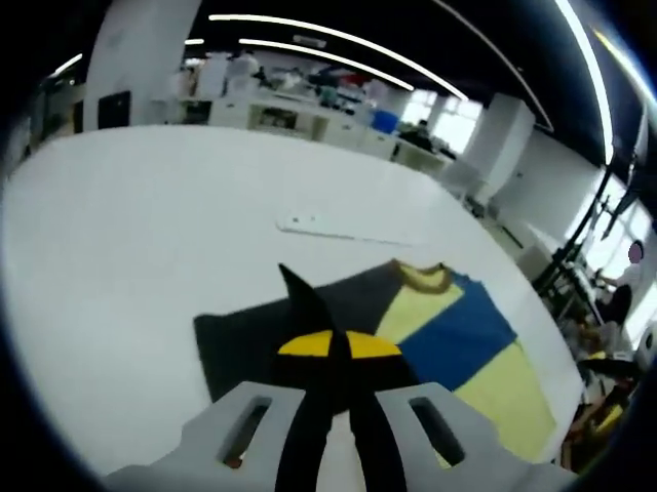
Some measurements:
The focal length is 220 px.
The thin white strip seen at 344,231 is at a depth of 0.374m.
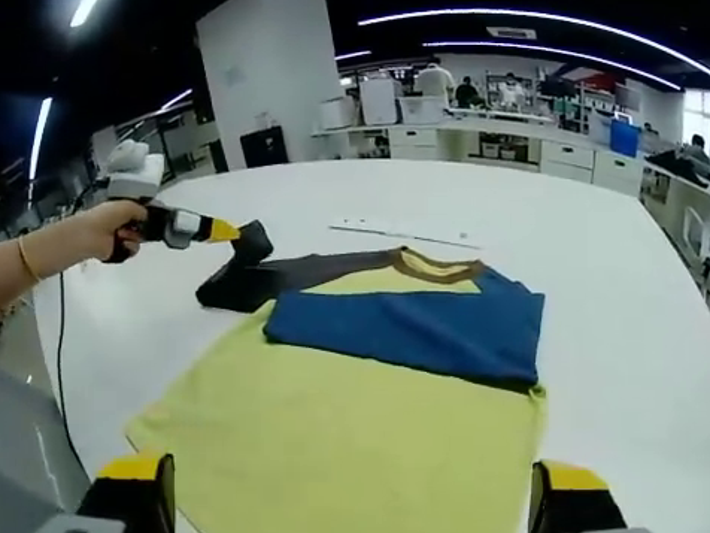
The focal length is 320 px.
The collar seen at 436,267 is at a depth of 0.436m.
